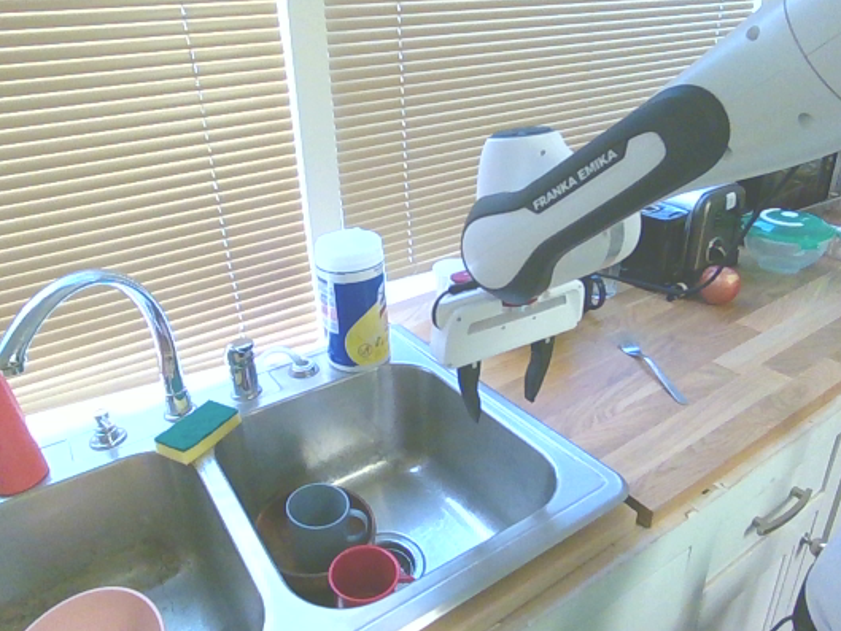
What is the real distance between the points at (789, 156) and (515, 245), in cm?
19.9
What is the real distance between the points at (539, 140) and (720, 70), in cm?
22.2
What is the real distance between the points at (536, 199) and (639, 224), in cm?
14.8
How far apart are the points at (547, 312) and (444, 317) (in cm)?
13.9
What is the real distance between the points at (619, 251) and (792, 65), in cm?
23.6
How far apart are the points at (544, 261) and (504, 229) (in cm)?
4.3
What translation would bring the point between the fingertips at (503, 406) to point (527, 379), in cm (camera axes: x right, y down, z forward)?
3.3, -3.3, 1.0
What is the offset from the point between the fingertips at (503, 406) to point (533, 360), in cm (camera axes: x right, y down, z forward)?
3.6, -6.0, -1.2
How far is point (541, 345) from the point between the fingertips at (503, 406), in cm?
9.4
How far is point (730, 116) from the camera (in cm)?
39.6
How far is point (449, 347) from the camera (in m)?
0.688
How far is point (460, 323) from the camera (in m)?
0.682
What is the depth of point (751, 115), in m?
0.391
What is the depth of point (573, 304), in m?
0.753
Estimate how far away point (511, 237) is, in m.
0.521
